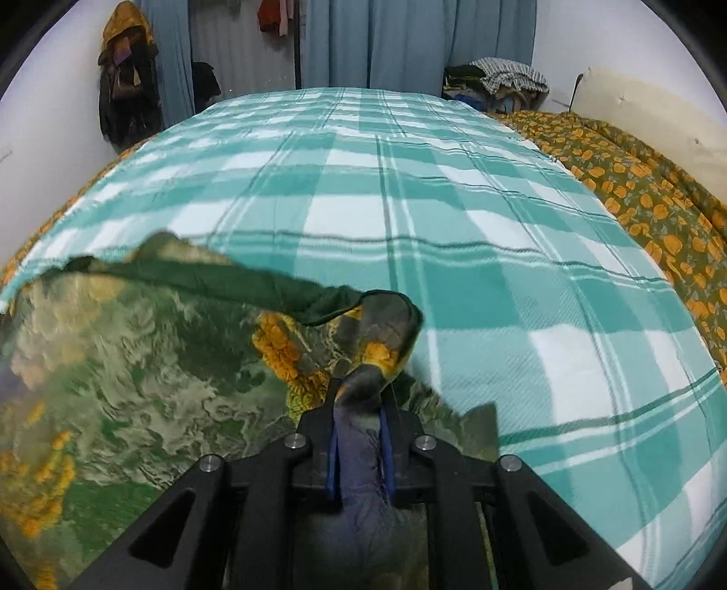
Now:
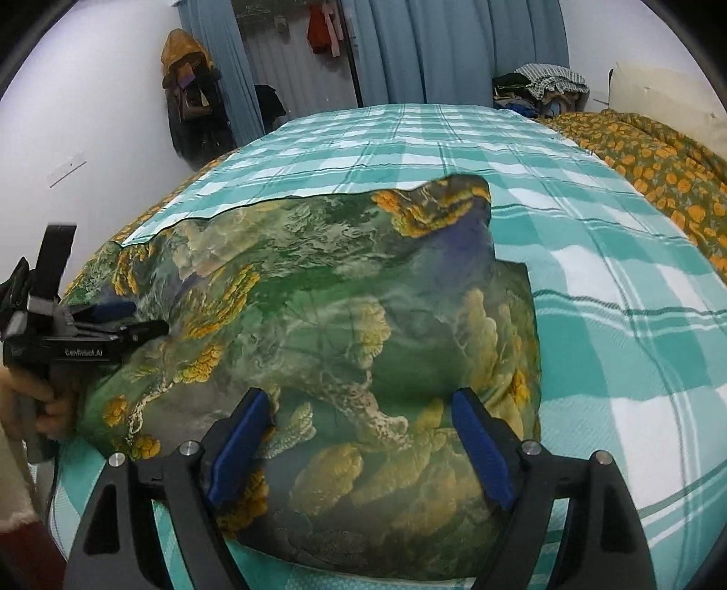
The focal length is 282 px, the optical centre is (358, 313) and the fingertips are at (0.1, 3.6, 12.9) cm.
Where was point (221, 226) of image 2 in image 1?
[58, 304]
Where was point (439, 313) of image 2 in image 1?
out of view
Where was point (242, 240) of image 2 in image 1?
[72, 348]
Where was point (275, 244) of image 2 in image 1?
[102, 386]
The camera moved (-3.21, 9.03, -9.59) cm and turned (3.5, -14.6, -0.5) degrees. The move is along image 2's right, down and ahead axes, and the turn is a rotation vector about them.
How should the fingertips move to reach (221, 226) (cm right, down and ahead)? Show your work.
In image 1: (58, 304)
Lens distortion: too large to triangulate
Estimated depth ≈ 22.5 cm
Right of the camera ≈ -12.5 cm
Down from the camera ≈ -7.9 cm
Offset = (right, down, depth) - fingertips = (-12.5, -7.9, 22.5) - (0.1, 3.6, 12.9) = (-12.6, -11.5, 9.6) cm
Between the fingers? no
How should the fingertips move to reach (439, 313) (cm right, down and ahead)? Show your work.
In image 1: out of view, so can't triangulate
Estimated depth ≈ 12.2 cm
Right of the camera = (x - centre x) · depth / focal length = (439 - 358) · 12.2 / 282 = 3.5 cm
Down from the camera = (y - centre y) · depth / focal length = (313 - 313) · 12.2 / 282 = 0.0 cm
Offset = (right, down, depth) - fingertips = (3.5, 0.0, 12.2) - (0.1, 3.6, 12.9) = (3.4, -3.6, -0.7) cm
Between the fingers? no
